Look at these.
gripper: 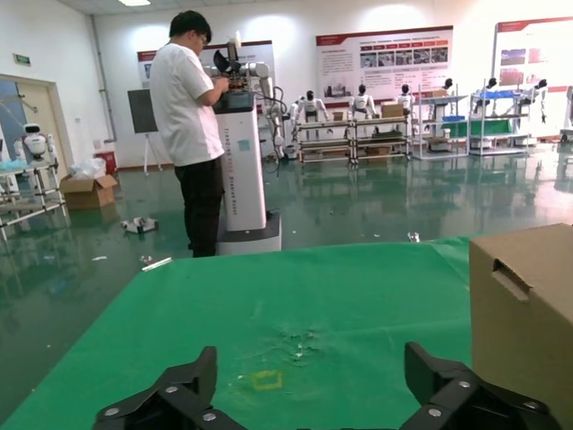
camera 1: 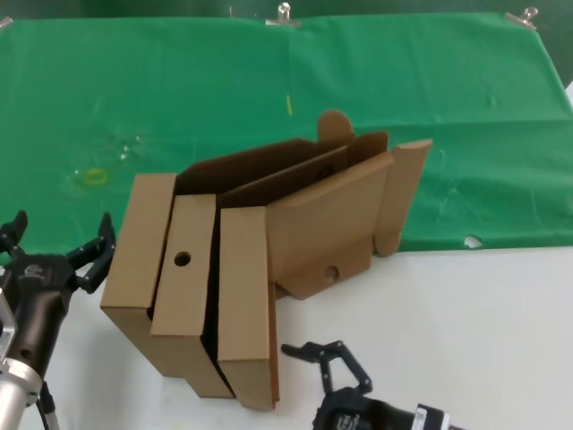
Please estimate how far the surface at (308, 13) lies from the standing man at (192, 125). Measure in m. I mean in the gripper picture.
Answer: about 5.30 m
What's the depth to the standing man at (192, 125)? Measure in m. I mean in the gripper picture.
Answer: about 1.95 m
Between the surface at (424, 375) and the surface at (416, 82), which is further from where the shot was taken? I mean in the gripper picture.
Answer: the surface at (416, 82)
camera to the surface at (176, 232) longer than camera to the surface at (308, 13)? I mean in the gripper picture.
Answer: nope
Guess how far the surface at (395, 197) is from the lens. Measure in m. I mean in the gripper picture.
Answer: about 4.04 m
